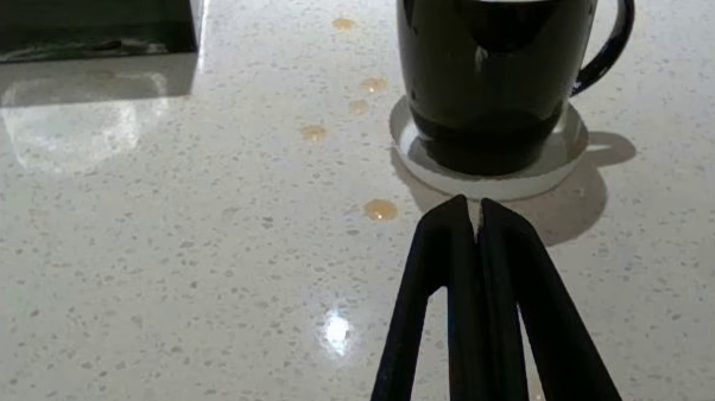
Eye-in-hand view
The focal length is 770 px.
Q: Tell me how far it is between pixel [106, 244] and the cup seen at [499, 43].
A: Around 19.6 centimetres.
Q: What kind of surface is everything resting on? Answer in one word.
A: Countertop
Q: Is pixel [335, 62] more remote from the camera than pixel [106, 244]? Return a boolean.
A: True
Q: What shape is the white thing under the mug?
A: Round and flat
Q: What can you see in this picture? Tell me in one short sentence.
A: There is a dark mug on a white coaster or saucer, some light brown drips, part of a dark boxy object and a black gripper.
